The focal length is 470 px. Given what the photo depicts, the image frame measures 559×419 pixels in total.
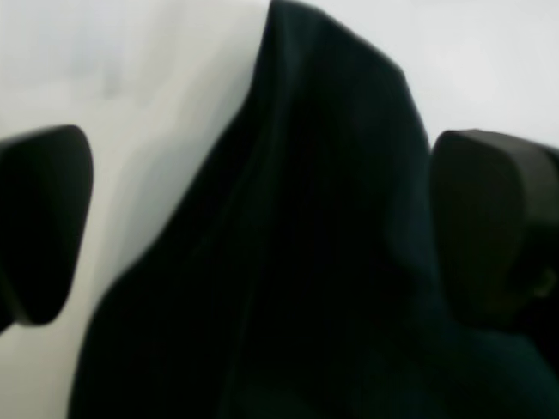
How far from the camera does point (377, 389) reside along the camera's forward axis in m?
0.128

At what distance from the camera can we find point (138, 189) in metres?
0.153

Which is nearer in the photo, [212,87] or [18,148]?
[18,148]

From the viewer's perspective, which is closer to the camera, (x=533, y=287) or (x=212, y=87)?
(x=533, y=287)

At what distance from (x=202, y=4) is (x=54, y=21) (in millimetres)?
50

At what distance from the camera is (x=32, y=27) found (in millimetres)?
149

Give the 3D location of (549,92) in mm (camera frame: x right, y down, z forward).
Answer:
(103, -45, 179)

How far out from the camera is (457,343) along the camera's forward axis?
12.7cm

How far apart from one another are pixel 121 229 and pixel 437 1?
5.61 inches

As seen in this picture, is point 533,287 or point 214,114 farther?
point 214,114

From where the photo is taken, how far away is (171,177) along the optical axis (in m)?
0.155

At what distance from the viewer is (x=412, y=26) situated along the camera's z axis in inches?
6.84

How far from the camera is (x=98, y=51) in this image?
0.503ft

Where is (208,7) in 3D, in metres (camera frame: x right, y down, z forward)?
(-0.025, -0.072, 0.162)

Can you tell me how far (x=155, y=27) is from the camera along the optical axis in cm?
15.8

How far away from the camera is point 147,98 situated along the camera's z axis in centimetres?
15.6

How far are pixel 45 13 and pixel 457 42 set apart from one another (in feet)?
0.482

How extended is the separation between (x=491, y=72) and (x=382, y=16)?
0.047 m

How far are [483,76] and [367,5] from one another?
0.051 metres

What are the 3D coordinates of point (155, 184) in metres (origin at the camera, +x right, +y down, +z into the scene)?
(-0.041, -0.009, 0.154)

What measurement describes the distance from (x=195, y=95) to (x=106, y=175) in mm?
40
